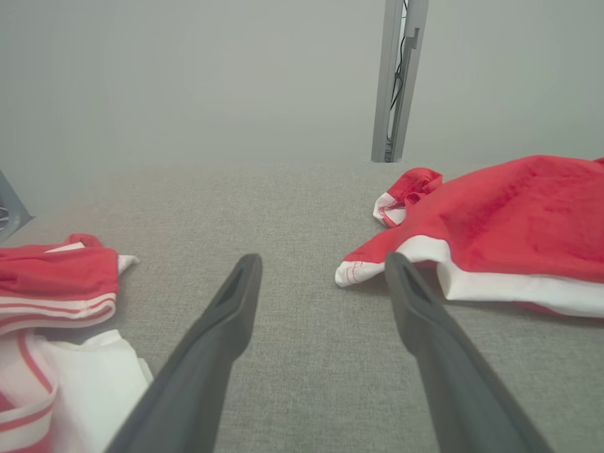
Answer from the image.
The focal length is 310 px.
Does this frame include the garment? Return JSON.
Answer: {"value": true}
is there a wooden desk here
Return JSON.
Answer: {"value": false}
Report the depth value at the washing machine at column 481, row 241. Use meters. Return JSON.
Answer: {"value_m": null}
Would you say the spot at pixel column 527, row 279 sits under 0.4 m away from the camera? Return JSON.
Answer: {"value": true}
